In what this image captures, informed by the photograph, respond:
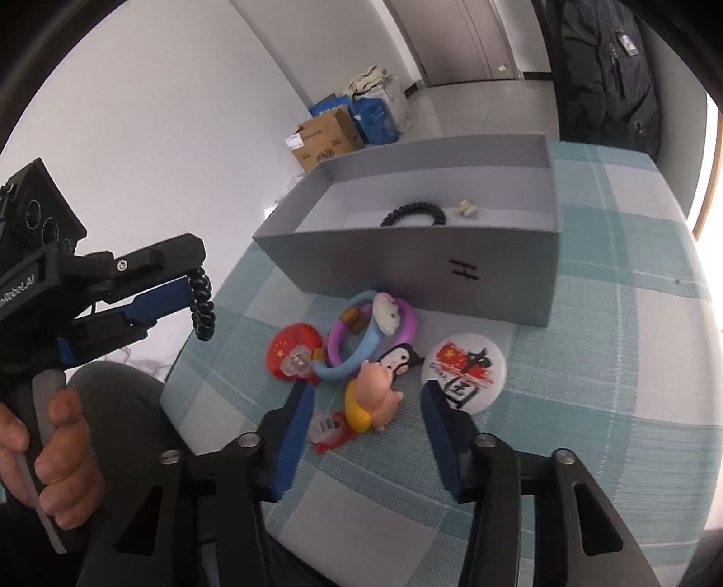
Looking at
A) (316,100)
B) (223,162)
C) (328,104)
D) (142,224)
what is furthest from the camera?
(316,100)

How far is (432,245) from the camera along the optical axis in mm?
112

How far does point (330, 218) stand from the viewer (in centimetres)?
23.1

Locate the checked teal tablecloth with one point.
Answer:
(609, 361)

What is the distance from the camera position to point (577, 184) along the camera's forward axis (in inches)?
6.27

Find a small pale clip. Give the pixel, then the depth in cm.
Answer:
(467, 208), 18.1 cm

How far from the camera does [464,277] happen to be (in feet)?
0.394

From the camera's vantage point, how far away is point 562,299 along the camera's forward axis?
0.408ft

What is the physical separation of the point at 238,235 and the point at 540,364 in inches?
44.73

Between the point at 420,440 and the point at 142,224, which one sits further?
the point at 142,224

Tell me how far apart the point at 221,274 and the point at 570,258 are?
1.118 metres

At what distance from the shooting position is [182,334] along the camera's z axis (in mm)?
888

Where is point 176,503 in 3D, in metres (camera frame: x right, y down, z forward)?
(-0.046, 0.045, 0.043)

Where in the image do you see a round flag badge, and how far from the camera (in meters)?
(462, 368), 0.125 meters

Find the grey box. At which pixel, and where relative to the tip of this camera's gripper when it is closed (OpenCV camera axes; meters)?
(406, 270), offset (0.018, -0.058, 0.005)

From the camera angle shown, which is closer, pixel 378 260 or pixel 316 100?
pixel 378 260

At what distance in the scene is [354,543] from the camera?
0.327ft

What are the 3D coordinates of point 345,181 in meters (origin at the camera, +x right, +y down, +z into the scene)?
(-0.020, -0.114, 0.220)

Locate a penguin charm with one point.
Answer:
(400,361)

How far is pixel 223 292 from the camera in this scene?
0.277 metres

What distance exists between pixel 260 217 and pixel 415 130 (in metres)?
0.981

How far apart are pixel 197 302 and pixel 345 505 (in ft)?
0.394
